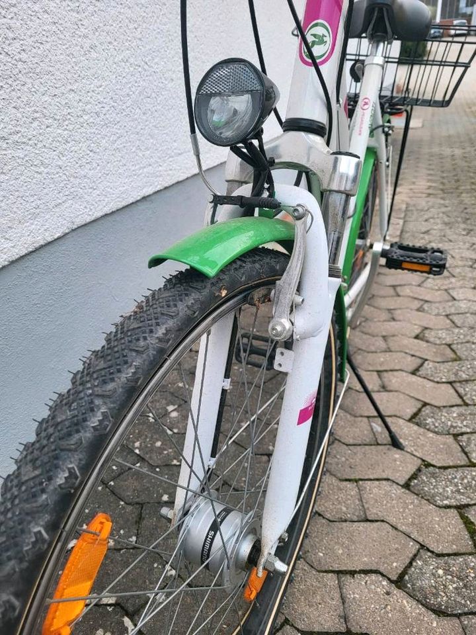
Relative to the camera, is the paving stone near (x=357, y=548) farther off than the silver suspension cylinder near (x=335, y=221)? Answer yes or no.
yes
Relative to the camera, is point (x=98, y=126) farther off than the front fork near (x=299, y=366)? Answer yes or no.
yes
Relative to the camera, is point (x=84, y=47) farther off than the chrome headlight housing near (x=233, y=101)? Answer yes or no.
yes
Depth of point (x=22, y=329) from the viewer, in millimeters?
960
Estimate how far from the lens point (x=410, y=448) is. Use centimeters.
114.0
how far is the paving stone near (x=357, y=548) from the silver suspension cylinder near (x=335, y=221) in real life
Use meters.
0.485
